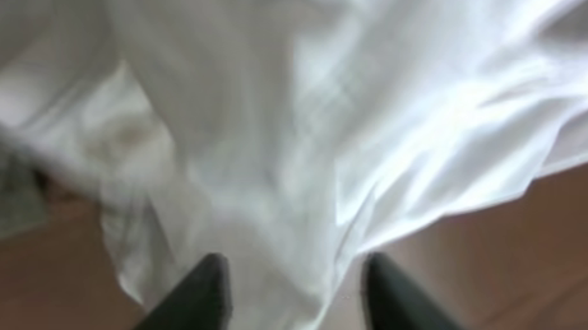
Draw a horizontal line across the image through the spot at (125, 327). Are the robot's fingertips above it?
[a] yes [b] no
a

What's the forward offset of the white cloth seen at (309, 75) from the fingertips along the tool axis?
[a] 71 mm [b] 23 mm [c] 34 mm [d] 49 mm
a

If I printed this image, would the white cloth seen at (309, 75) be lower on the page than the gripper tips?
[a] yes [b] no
b

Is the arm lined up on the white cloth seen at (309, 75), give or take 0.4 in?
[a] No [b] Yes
a

